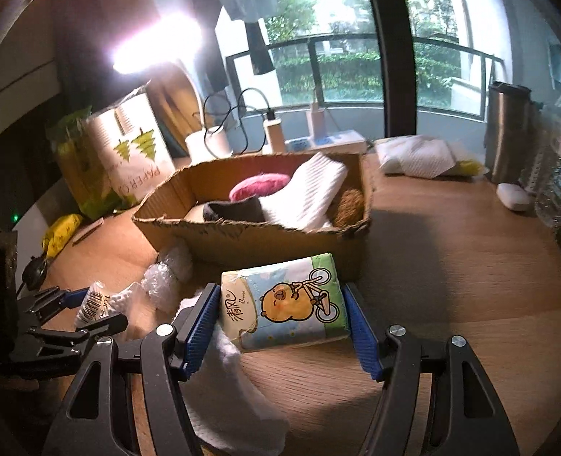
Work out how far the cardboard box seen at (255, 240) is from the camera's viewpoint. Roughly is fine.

17cm

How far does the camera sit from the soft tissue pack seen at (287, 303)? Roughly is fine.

10cm

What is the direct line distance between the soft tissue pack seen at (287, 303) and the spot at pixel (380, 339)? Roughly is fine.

5cm

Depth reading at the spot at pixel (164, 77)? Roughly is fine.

37cm

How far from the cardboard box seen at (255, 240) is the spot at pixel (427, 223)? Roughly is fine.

19cm

